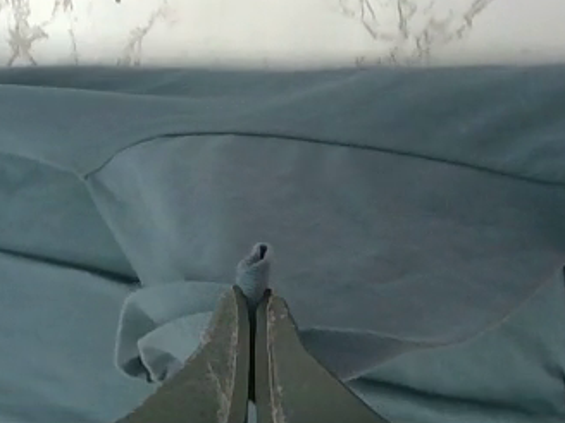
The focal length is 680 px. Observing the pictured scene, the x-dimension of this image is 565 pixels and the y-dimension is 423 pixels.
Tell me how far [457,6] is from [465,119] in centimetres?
5.4

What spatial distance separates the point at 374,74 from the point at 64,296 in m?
0.245

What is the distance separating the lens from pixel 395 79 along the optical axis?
31.5 cm

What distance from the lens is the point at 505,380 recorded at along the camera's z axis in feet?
1.029

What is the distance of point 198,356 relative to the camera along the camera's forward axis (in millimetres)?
105

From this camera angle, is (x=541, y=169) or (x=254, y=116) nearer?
(x=541, y=169)

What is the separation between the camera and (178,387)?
0.093m

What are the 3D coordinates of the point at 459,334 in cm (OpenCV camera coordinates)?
(7.4, 5.2, 28.3)

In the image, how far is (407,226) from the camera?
0.305 meters

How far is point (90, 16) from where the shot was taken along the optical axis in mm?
403

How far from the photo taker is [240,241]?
319 mm

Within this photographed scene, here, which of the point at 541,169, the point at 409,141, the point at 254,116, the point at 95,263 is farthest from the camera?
the point at 95,263

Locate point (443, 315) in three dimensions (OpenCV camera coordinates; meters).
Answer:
(0.068, 0.044, 0.286)

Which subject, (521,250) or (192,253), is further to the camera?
(192,253)

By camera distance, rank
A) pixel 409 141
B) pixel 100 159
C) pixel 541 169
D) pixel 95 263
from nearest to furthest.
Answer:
pixel 541 169 → pixel 409 141 → pixel 100 159 → pixel 95 263

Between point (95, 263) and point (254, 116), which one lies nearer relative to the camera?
point (254, 116)

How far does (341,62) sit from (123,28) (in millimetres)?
140

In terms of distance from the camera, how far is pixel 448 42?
1.030 feet

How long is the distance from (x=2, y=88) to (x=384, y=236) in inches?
9.50

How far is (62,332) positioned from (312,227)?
0.691 ft

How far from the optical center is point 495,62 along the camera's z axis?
306 mm

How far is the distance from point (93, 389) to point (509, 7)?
0.327 m

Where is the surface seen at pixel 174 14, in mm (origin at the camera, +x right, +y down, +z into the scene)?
(-61, -111, 377)
